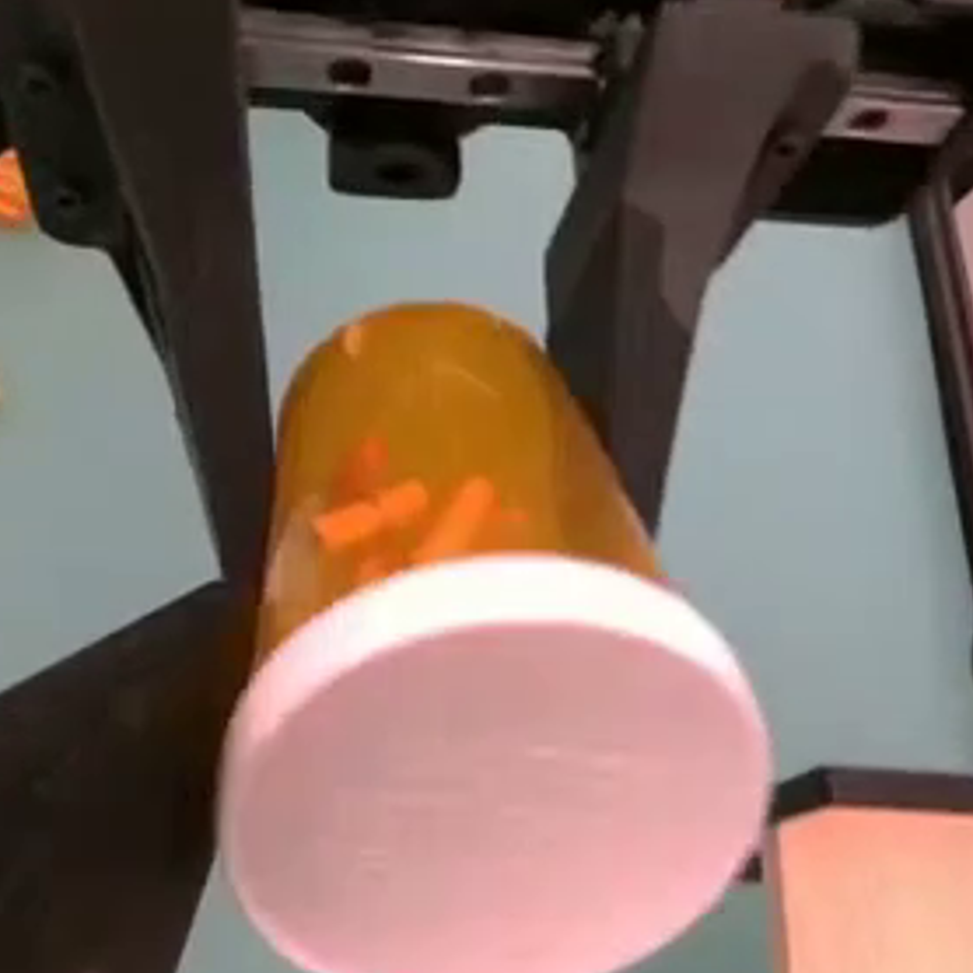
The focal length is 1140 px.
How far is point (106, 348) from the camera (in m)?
0.484
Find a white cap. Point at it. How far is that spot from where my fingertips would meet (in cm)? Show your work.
Where the fingertips would meet: at (615, 622), depth ≈ 10.9 cm
White cap: at (495, 768), depth ≈ 8.1 cm
Forward = object depth - fingertip depth = 8.1 - 10.9 = -2.8 cm
Right of the fingertips ≈ -1.1 cm
Down from the fingertips ≈ 0.6 cm
Distance = √(forward² + right² + down²) = √((-2.8)² + (-1.1)² + 0.6²) = 3.1 cm
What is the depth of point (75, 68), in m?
0.132
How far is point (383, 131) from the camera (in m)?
0.171
